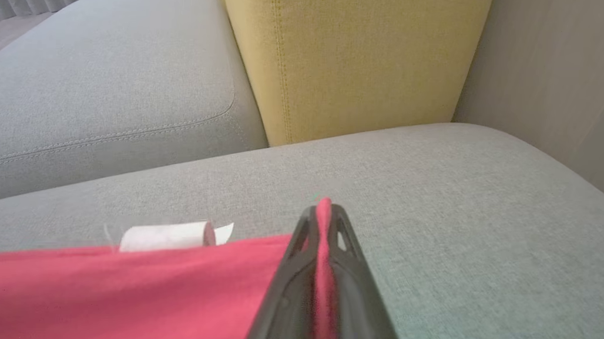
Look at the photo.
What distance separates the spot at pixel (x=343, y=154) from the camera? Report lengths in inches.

11.5 in

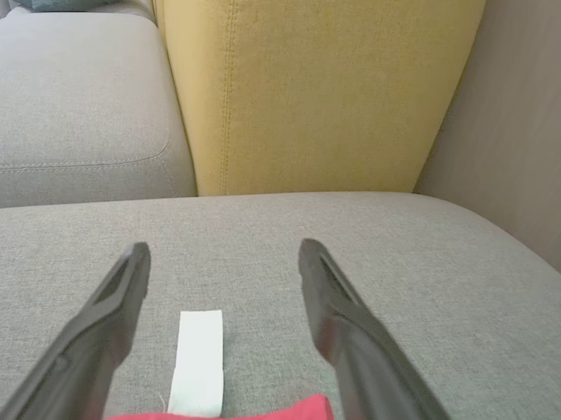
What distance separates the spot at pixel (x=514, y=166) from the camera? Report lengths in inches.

17.6 in

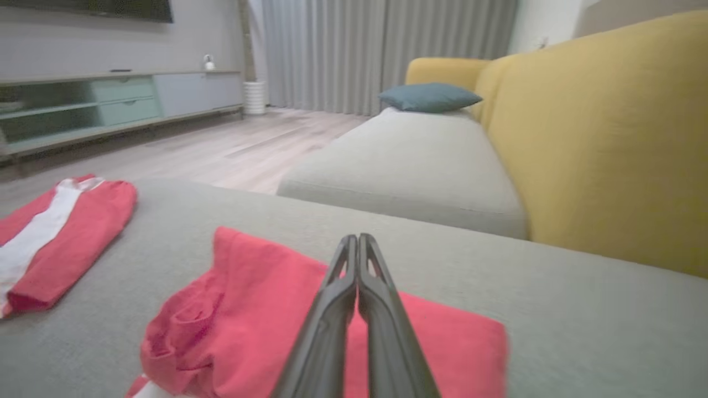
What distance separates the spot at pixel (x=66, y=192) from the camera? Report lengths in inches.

13.5 in

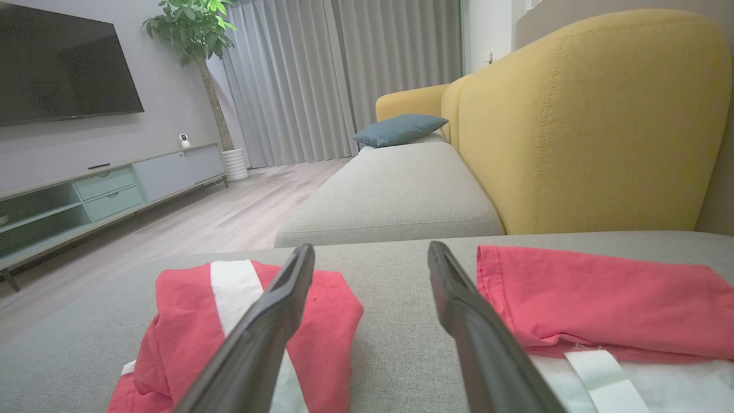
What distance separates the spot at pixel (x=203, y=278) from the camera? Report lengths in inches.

9.0 in

